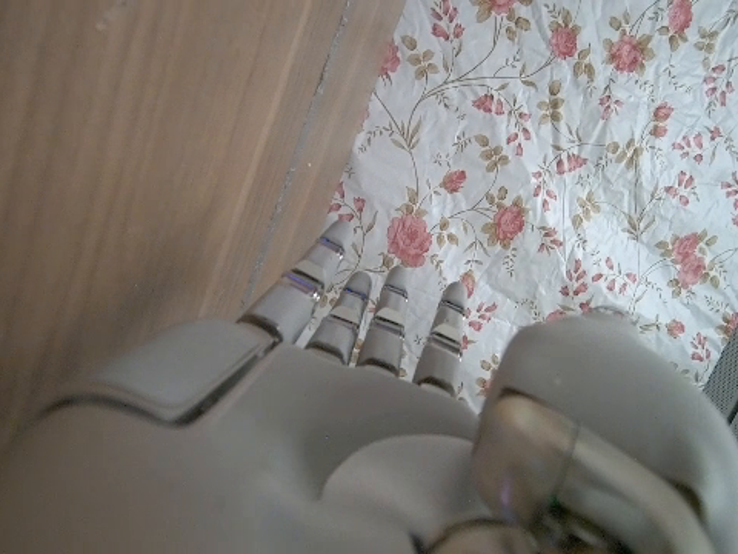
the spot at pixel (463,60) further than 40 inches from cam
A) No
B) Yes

A

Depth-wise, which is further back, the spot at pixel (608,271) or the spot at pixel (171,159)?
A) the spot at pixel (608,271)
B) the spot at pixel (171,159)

A

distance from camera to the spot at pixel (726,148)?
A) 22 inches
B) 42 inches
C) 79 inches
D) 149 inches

A

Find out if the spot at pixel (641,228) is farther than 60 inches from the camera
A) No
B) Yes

A

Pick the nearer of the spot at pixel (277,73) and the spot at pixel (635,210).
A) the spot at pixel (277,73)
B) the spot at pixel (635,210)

A

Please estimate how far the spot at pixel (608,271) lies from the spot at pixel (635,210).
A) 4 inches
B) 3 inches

A

